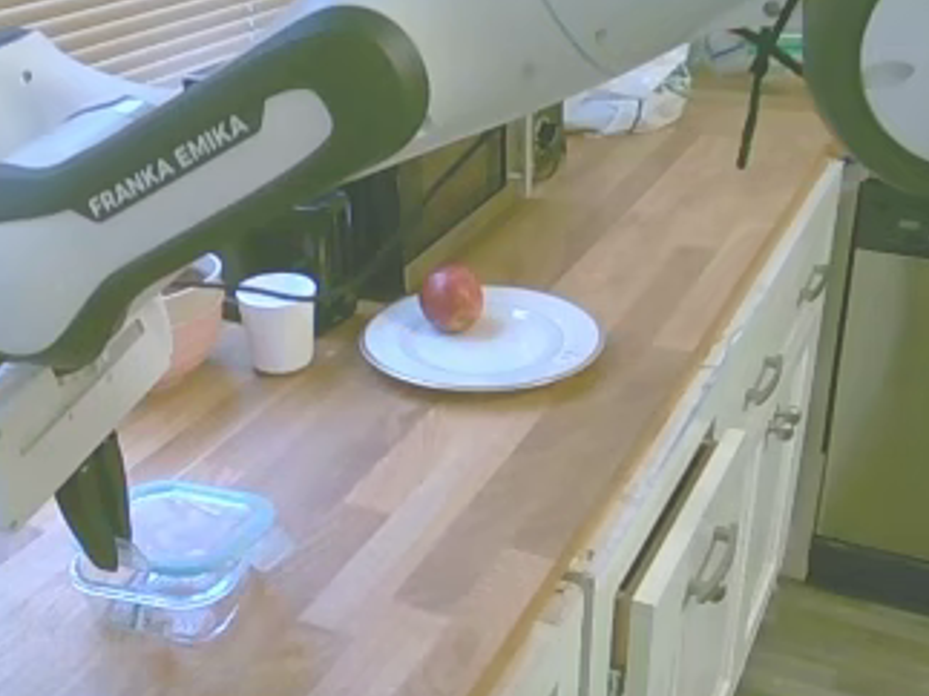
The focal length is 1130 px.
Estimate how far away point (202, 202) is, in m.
0.46
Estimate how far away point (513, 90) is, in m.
0.44
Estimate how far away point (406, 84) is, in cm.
42.6
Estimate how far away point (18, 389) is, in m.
0.64
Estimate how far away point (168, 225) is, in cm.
47.1
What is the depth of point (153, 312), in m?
0.75
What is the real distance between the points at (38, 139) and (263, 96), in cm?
20.0
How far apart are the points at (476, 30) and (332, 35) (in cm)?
5.4
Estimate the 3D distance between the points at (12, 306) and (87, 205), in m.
0.06
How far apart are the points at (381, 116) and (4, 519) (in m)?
0.34
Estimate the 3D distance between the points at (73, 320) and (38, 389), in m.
0.16
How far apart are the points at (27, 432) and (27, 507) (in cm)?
4.3
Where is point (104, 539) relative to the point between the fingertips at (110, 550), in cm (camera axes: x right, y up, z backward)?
0.1, 1.2, 2.5
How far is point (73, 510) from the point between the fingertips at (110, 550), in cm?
5.1
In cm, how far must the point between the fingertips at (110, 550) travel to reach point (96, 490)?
6.4
